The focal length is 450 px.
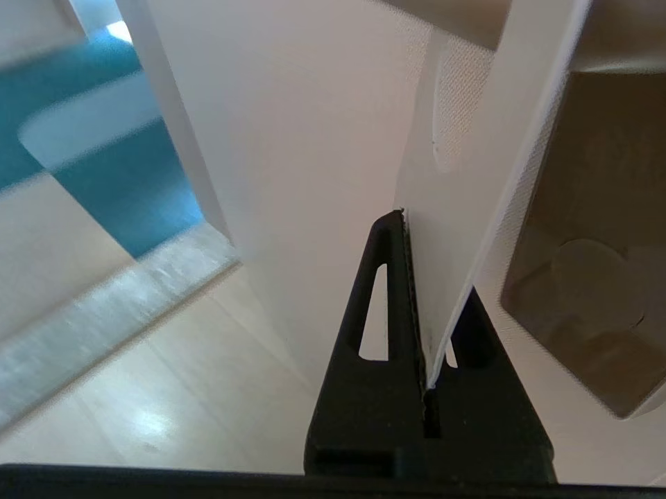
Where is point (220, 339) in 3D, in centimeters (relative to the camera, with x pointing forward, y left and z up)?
(121.4, 29.4, -24.0)

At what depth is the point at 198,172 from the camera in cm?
120.1

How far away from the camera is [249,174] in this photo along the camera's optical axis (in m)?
0.64

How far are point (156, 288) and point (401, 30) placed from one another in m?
1.27

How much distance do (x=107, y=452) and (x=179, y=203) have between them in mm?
822

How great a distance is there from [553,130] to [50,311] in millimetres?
1482

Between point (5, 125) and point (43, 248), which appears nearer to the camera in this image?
point (43, 248)

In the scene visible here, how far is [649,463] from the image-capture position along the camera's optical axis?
0.17m

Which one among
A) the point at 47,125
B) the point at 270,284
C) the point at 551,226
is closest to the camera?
the point at 551,226

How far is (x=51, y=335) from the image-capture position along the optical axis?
49.33 inches

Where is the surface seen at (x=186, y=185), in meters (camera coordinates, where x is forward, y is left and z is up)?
(1.648, 0.521, 0.230)

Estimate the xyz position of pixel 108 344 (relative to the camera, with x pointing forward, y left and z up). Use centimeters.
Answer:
(122.1, 58.8, -25.2)

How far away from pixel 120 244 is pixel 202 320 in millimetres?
442

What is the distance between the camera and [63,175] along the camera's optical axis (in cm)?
176.0

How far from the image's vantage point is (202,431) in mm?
1058

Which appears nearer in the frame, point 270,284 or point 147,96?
point 270,284

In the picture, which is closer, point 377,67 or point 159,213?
point 377,67

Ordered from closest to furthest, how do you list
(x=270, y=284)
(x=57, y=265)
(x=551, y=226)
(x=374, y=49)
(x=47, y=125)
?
(x=551, y=226) < (x=374, y=49) < (x=270, y=284) < (x=57, y=265) < (x=47, y=125)

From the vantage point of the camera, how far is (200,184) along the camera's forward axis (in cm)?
127.7

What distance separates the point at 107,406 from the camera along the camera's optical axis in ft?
3.68

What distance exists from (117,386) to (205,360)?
0.719ft

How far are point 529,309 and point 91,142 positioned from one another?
81.41 inches

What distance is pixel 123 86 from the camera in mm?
2198
